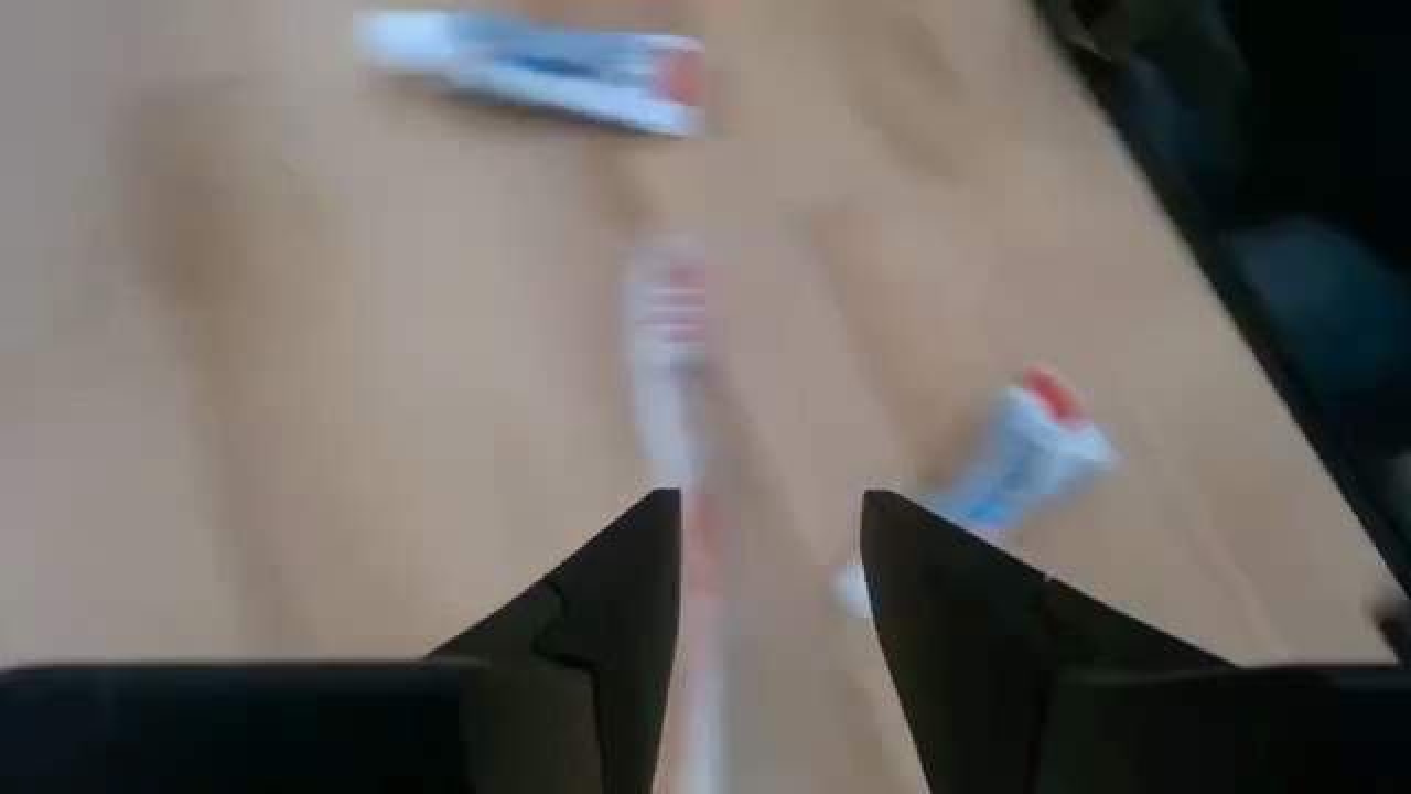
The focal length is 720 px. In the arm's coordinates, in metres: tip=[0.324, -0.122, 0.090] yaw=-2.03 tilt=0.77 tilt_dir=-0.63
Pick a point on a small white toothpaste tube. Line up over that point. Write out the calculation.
Small white toothpaste tube: at (620, 78)
Where the gripper would land: (693, 609)
Gap right in the picture ≈ -0.029 m
Gap up in the picture ≈ 0.167 m
Picture right, in the arm's axes = (cos(yaw), sin(yaw)) = (cos(-2.03), sin(-2.03)) = (-0.443, -0.896)
Picture up, in the arm's axes = (-sin(yaw), cos(yaw)) = (0.896, -0.443)
Move = gap right × picture right + gap up × picture up = -0.029 × (-0.443, -0.896) + 0.167 × (0.896, -0.443) = (0.162, -0.048) m
New position = tip + move = (0.324, -0.122) + (0.162, -0.048) = (0.486, -0.170) m
Length of the move = √(0.162² + (-0.048)²) = 0.169 m
Lined up before moving (within 0.02 m)? 0.169 ≥ 0.02, so no
